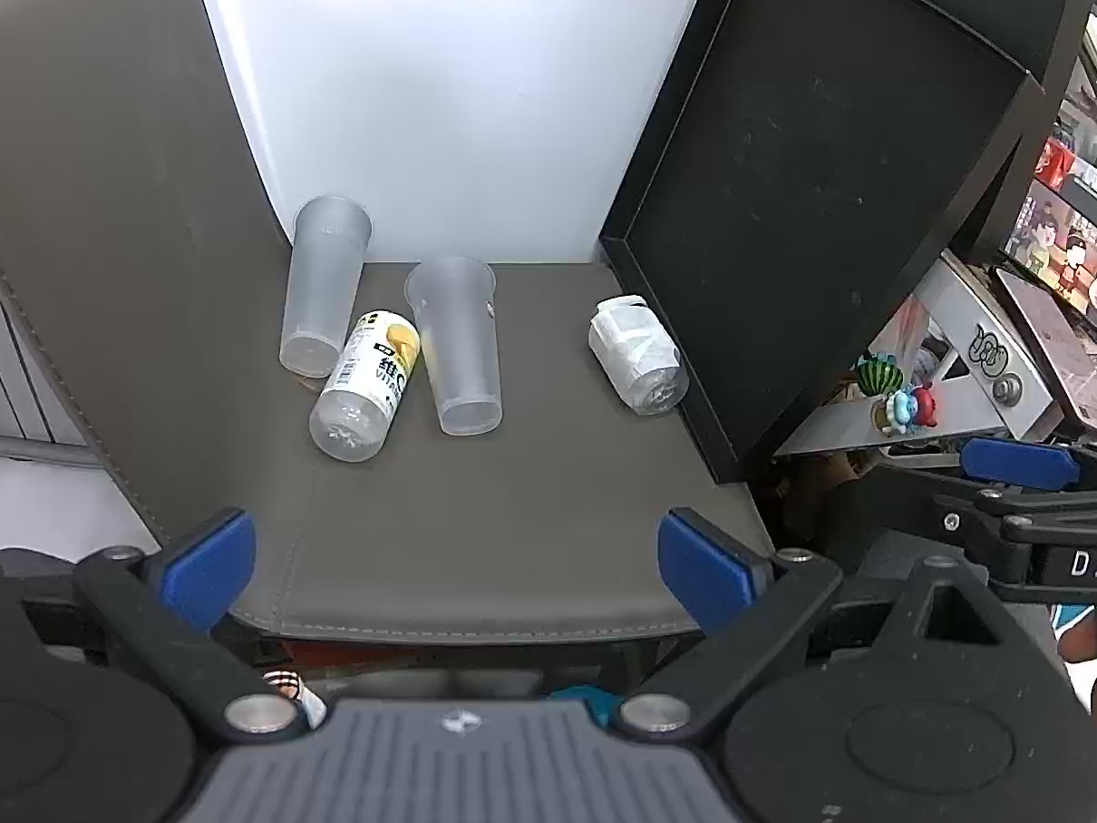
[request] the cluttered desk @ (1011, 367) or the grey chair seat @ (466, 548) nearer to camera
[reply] cluttered desk
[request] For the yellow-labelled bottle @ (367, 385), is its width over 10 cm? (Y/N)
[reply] N
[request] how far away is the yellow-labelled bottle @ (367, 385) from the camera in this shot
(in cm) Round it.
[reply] 53
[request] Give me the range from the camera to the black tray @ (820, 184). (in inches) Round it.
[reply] 19
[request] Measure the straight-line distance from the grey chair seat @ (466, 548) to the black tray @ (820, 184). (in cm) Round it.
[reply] 40
